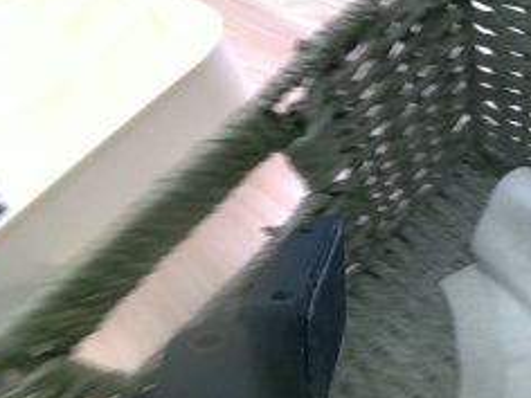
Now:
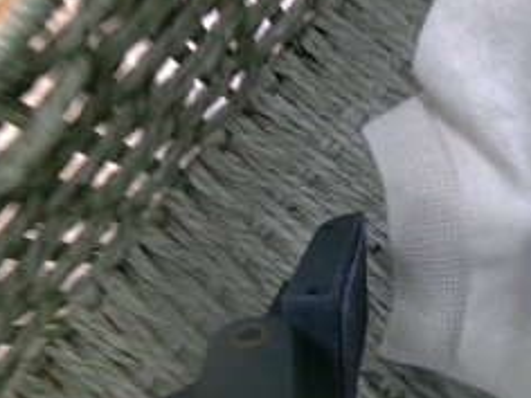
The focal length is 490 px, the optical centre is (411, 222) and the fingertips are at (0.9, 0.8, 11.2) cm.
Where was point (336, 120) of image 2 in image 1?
[421, 278]
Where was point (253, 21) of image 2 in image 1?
[380, 220]
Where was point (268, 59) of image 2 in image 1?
[383, 241]
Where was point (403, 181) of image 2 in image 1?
[465, 311]
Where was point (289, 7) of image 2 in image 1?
[398, 211]
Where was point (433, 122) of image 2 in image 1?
[483, 278]
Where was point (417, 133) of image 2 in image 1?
[474, 284]
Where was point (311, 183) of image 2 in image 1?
[405, 316]
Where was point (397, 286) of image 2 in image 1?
[461, 381]
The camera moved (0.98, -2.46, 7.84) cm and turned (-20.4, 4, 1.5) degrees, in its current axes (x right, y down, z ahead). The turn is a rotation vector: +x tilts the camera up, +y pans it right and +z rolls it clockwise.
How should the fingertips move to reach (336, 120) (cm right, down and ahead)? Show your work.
In image 1: (421, 278)
Lens distortion: small
Corrected for the turn = (421, 278) rotated by (20.4, -4, -1.5) degrees = (385, 101)
Parallax in x = 385 - 336 = 49 px
Pixels from centre = 385 - 411 = -26 px
Depth = (focal length * move right - pixels from centre * move ahead) / parallax = (490 * 0.98 - (-26) * 7.84) / 49 = (480.2 - (-203.84)) / 49 = 684.04 / 49 = 14.0 cm
Right of the camera = (x - centre x) * depth / focal length = (336 - 411) * 14.0 / 490 = -2.1 cm
Down from the camera = (y - centre y) * depth / focal length = (120 - 222) * 14.0 / 490 = -2.9 cm
Offset = (right, down, depth) - fingertips = (-2.1, -2.9, 14.0) - (0.9, 0.8, 11.2) = (-3.0, -3.7, 2.8) cm
Between the fingers? no
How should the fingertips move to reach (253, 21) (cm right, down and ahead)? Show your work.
In image 1: (380, 220)
Lens distortion: small
Corrected for the turn = (380, 220) rotated by (20.4, -4, -1.5) degrees = (339, 38)
Parallax in x = 339 - 253 = 86 px
Pixels from centre = 339 - 411 = -72 px
Depth = (focal length * move right - pixels from centre * move ahead) / parallax = (490 * 0.98 - (-72) * 7.84) / 86 = (480.2 - (-564.48)) / 86 = 1044.68 / 86 = 12.1 cm
Right of the camera = (x - centre x) * depth / focal length = (253 - 411) * 12.1 / 490 = -3.9 cm
Down from the camera = (y - centre y) * depth / focal length = (21 - 222) * 12.1 / 490 = -5.0 cm
Offset = (right, down, depth) - fingertips = (-3.9, -5.0, 12.1) - (0.9, 0.8, 11.2) = (-4.8, -5.8, 0.9) cm
Between the fingers? no
